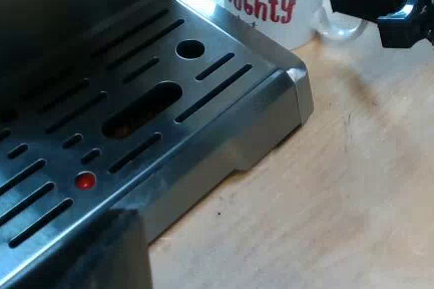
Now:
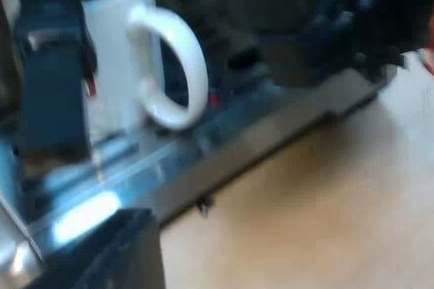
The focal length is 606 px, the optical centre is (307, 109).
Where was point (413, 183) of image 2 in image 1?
[338, 244]
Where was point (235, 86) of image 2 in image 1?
[113, 161]
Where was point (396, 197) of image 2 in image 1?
[319, 265]
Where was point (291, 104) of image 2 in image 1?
[186, 175]
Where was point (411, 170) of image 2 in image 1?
[335, 226]
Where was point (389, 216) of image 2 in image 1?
out of view
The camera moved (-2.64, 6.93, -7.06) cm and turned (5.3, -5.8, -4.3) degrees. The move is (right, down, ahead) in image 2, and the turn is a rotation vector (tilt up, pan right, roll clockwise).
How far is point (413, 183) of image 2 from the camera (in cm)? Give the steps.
In image 1: (338, 244)
Lens distortion: small
Corrected for the turn = (338, 244) rotated by (-5.3, 5.8, 4.3) degrees = (389, 310)
Shift in y = 310 − 183 = 127 px
Pixels from centre = 310 − 109 = 201 px
Depth = (focal length × move down − pixels from centre × move ahead) ÷ shift = (606 × 6.93 − 201 × (-7.06)) ÷ 127 = (4199.58 − (-1419.06)) ÷ 127 = 5618.64 ÷ 127 = 44.2 cm
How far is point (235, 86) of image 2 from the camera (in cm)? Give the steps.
In image 1: (113, 161)
Lens distortion: small
Corrected for the turn = (113, 161) rotated by (-5.3, 5.8, 4.3) degrees = (172, 204)
Shift in y = 204 − 86 = 118 px
Pixels from centre = 204 − 109 = 95 px
Depth = (focal length × move down − pixels from centre × move ahead) ÷ shift = (606 × 6.93 − 95 × (-7.06)) ÷ 118 = (4199.58 − (-670.7)) ÷ 118 = 4870.28 ÷ 118 = 41.3 cm
